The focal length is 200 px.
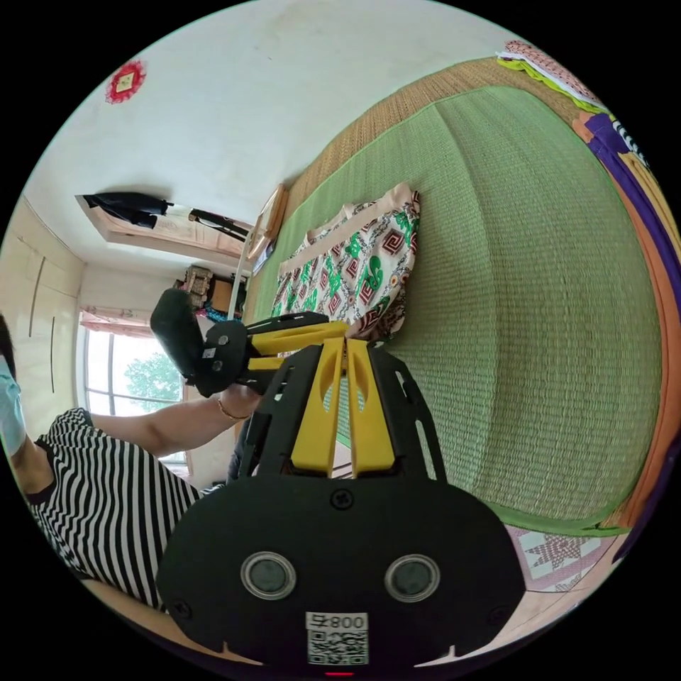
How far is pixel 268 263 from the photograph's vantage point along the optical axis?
2.825ft

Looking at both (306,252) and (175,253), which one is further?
(175,253)

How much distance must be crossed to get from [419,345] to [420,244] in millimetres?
145

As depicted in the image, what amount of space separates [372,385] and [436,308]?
18.3 centimetres

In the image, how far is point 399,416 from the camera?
7.3cm

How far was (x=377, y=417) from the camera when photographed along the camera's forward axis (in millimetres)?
74

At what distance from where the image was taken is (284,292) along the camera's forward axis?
61.2cm

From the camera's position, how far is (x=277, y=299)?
0.641m

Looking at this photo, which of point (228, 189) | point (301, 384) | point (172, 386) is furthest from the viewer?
point (172, 386)

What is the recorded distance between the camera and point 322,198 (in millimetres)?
521

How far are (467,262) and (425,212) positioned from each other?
11.5cm

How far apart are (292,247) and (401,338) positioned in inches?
22.47

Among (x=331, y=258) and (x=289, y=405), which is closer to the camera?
(x=289, y=405)

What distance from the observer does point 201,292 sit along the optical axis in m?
1.969

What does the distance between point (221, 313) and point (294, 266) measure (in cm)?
226.0

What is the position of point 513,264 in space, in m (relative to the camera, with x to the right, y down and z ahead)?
(0.179, -0.086, 0.153)

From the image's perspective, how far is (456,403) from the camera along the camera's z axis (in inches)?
7.60

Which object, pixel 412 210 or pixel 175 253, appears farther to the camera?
pixel 175 253

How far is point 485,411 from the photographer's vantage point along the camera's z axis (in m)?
0.164

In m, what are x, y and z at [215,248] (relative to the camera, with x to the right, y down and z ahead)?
(-1.353, -1.028, 1.712)

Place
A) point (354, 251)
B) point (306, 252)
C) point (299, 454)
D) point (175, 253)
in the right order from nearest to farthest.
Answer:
point (299, 454)
point (354, 251)
point (306, 252)
point (175, 253)

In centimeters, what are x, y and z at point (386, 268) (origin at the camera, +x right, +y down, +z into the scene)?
(6.5, -11.6, 28.2)

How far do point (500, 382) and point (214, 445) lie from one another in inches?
150.67
